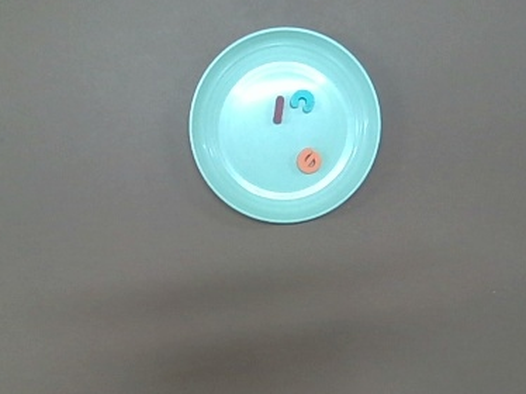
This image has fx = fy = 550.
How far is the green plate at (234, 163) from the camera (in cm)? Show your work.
Real size: about 19.7 cm
Edge pixels: (285, 28), (285, 223)
Apparent size = 223 - 28 = 195 px
Distance from the camera = focal length * real size / apparent size = 550 * 19.7 / 195 = 55.6 cm
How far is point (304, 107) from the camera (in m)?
0.573
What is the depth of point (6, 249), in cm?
60.5
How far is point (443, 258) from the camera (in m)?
0.616
